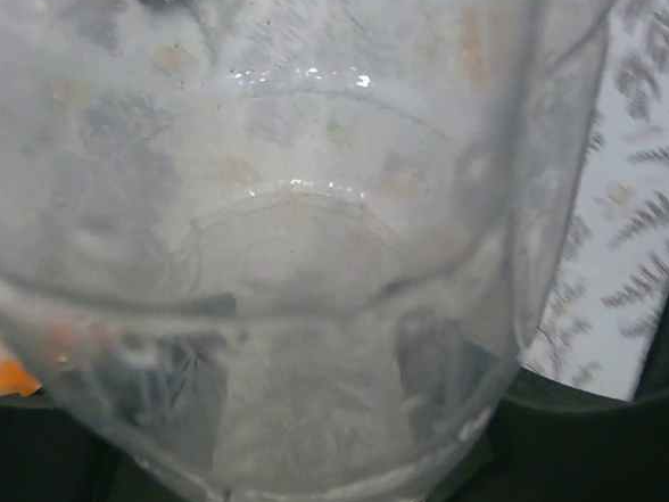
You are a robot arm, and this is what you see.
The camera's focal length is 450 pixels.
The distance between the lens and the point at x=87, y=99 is 22.3 centimetres.
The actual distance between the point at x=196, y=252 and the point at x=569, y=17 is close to 21.6 centimetres.
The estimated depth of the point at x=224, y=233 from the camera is 23.5 centimetres.
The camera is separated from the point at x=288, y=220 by 23.2 centimetres.
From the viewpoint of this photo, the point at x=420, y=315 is 24.1 centimetres away.
